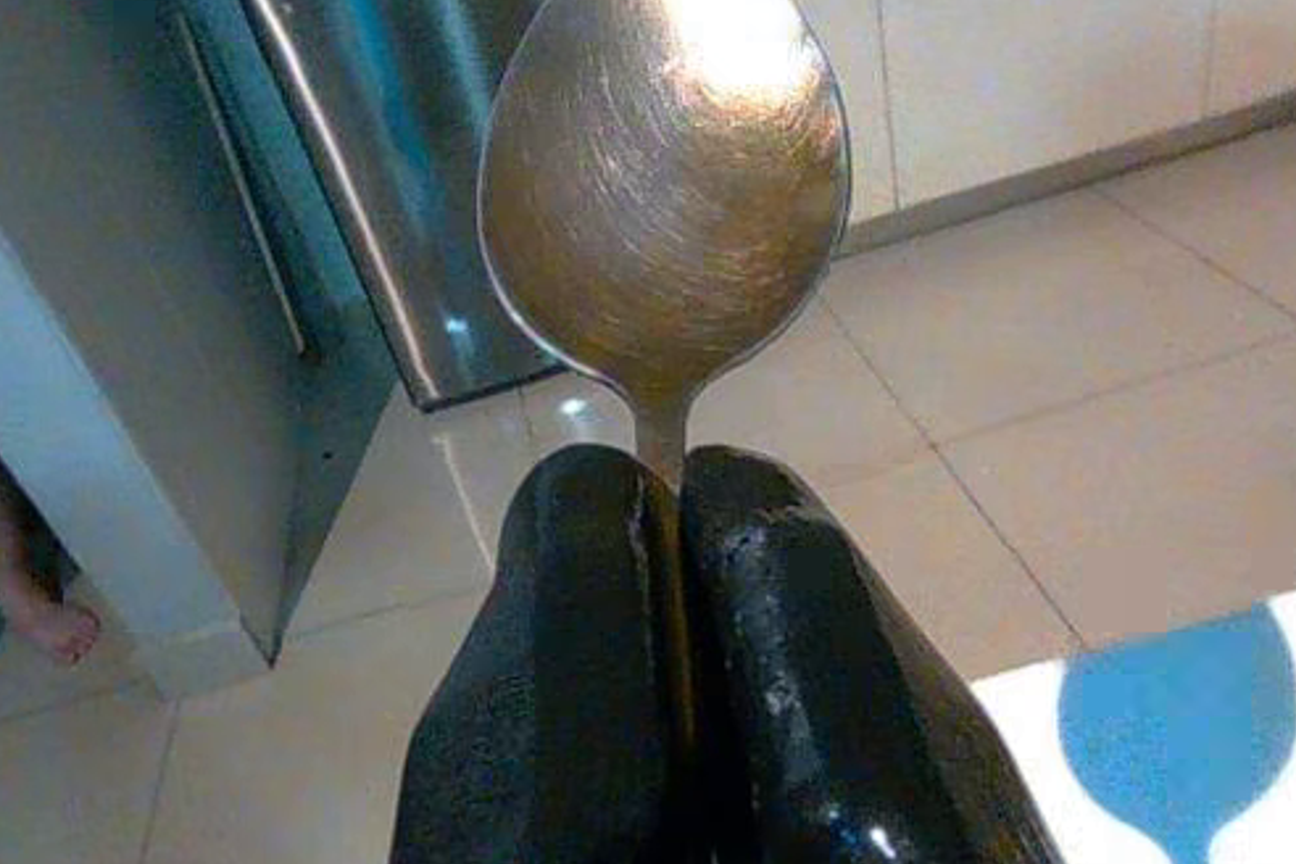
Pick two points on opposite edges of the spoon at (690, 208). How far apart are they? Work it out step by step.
Physical size ≈ 4.5 cm
Endpoints: (502, 81), (812, 291)
Size in the image = sqrt((812 - 502)^2 + (291 - 81)^2) = 374 px
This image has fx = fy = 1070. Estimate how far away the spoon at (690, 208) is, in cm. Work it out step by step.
Distance from the camera = focal length * physical size / size in the image = 1070 * 4.5 / 374 = 12.9 cm
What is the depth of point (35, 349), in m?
1.032
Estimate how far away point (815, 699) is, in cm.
6.3
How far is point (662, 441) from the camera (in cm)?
11.9
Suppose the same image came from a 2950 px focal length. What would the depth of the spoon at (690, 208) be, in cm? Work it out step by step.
Distance from the camera = focal length * physical size / size in the image = 2950 * 4.5 / 374 = 35.5 cm
